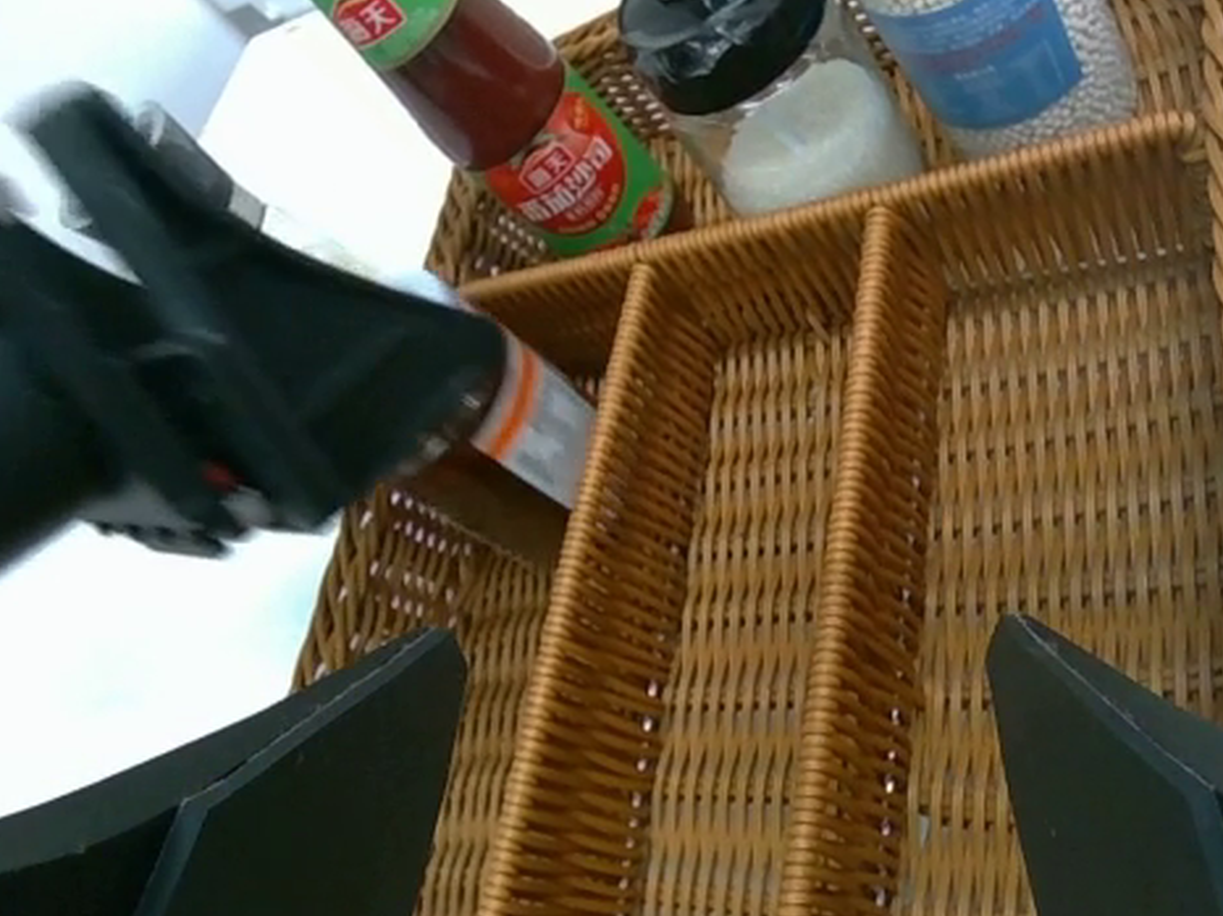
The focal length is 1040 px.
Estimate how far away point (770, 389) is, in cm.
35.0
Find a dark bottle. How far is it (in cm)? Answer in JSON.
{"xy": [476, 74], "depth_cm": 32.1}
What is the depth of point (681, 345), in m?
0.345
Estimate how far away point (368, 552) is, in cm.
34.5
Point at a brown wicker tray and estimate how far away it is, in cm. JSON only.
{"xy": [914, 410], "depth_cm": 29.5}
